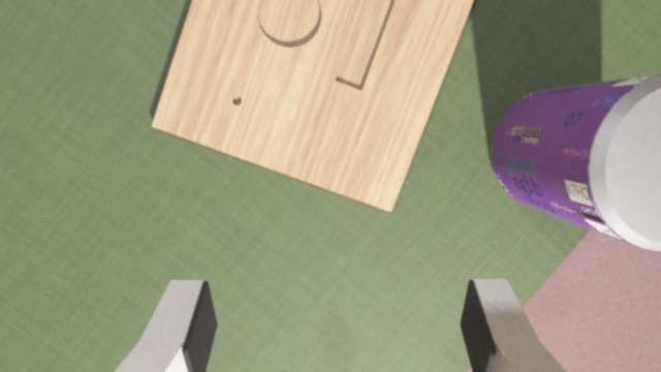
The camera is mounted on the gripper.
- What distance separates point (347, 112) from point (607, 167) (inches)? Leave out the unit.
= 5.5
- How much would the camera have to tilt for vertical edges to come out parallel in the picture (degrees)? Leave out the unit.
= 81
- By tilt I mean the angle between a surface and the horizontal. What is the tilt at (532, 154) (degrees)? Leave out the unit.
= 90
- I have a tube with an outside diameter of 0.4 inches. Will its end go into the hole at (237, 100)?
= No
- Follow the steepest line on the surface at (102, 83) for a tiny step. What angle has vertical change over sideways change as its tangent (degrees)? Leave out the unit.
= 0
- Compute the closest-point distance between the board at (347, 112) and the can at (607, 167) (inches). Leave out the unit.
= 1.7
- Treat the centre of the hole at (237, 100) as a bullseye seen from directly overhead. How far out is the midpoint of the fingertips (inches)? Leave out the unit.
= 3.2
